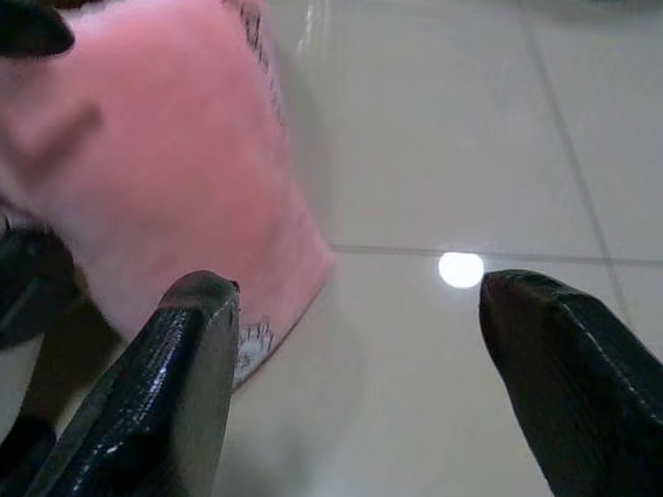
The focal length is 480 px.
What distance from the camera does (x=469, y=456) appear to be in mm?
483

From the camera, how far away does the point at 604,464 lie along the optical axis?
63 mm

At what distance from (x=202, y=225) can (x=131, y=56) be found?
11.8 cm

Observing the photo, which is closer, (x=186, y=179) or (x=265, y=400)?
(x=186, y=179)

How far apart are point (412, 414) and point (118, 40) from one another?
1.396 feet

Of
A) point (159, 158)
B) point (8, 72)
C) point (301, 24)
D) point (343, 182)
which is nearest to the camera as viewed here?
point (8, 72)

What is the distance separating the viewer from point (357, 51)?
2.601 feet

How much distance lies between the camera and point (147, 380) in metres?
0.062

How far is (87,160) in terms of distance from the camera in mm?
287

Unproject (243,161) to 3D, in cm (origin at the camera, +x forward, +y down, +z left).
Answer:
(35.9, -6.5, 6.5)

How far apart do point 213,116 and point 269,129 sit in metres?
0.057

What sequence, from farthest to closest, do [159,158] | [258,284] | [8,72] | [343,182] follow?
[343,182]
[258,284]
[159,158]
[8,72]

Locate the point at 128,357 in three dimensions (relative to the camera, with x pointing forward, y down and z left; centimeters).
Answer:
(6.5, 1.5, 2.8)

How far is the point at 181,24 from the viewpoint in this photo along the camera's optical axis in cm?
30.9

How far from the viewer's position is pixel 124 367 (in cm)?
6.4

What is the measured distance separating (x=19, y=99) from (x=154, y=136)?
0.074 meters

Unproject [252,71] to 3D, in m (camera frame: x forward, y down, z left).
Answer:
(0.353, -0.130, 0.058)

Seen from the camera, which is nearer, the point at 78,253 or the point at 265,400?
the point at 78,253

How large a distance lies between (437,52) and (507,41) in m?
0.128

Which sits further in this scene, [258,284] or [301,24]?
[301,24]

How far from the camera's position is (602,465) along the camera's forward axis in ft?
0.209

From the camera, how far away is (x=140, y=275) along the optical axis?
342 millimetres
